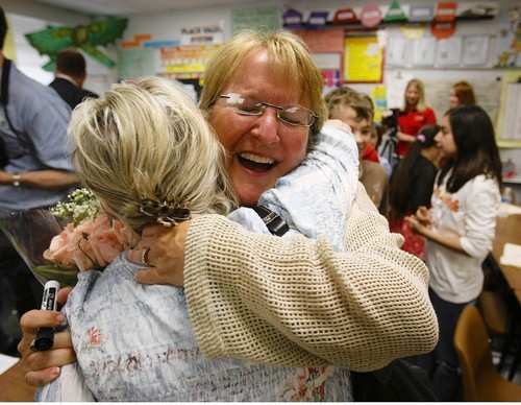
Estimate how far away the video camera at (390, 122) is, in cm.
422.7
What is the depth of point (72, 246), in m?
0.760
